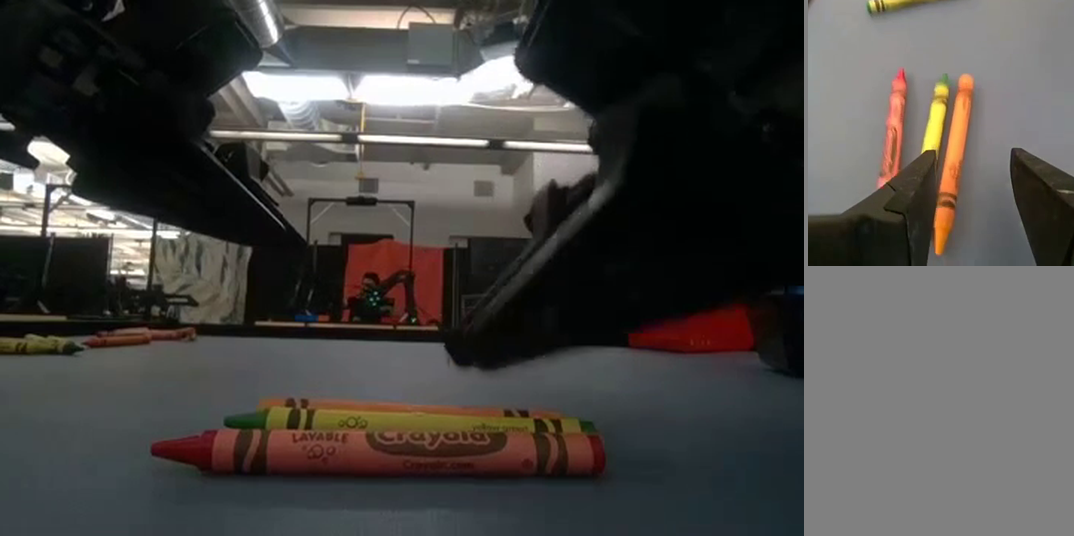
In the photo, the red crayon at (x=892, y=126) is found to the left of the gripper.
Distance from the claw tips to the orange crayon at (x=954, y=152) is estimated at 18 mm.
To reach the yellow crayon at (x=933, y=116), the hand has to go left.
The vertical component of the red crayon at (x=892, y=126)'s offset from the gripper axis, in the wrist image, is 5 mm up.
Along where the gripper points, the separation between its tips and the red crayon at (x=892, y=126) is 31 mm.
According to the wrist camera, the yellow crayon at (x=933, y=116) sits relative to the claw's center line at 9 mm up.
